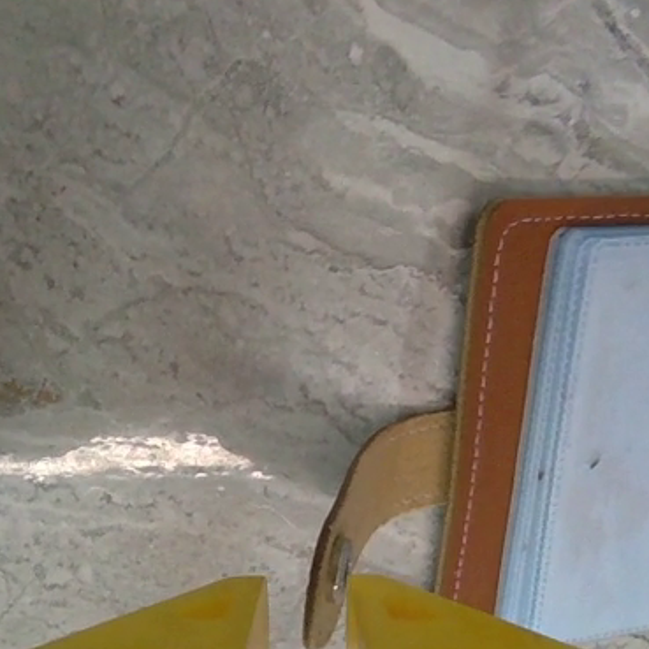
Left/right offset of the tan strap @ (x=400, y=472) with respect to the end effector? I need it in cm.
right: 1.9 centimetres
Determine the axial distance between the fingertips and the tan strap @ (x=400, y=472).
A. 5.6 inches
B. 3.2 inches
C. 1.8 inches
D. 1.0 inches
C. 1.8 inches
